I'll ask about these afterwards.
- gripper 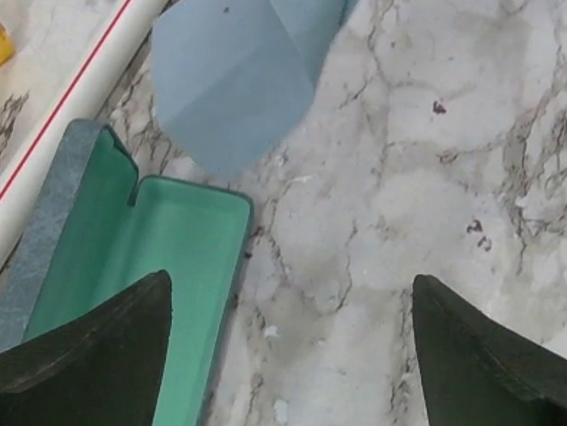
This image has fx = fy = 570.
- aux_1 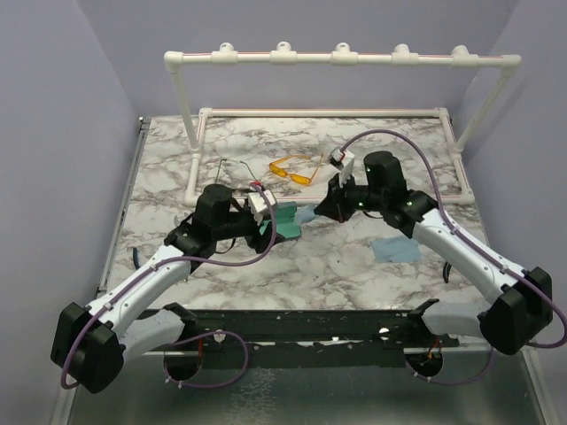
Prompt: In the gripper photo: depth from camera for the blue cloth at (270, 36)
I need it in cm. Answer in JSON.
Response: {"result_cm": 18.2}

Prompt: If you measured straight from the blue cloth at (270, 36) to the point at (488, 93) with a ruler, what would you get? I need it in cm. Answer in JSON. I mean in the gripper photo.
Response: {"result_cm": 21.9}

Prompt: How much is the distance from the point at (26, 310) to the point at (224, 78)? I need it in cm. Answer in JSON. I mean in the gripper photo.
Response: {"result_cm": 12.5}

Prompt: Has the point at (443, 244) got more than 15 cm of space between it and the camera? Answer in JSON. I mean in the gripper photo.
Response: {"result": true}

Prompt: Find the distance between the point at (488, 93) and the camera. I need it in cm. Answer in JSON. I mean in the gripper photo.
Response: {"result_cm": 35.4}

